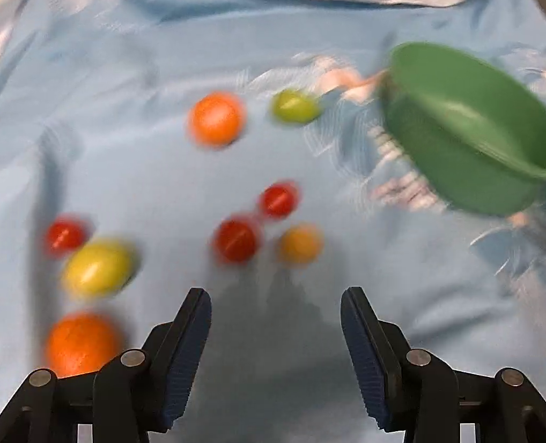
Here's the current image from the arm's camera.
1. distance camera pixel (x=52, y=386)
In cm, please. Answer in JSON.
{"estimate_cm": 6.1}
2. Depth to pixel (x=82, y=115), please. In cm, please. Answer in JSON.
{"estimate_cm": 25.5}
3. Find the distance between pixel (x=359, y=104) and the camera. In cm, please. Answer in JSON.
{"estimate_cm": 27.8}
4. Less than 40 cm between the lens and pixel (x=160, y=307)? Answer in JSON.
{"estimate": true}
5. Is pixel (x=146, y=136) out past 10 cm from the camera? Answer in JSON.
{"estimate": true}
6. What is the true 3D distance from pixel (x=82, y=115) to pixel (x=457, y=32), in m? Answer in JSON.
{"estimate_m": 0.675}
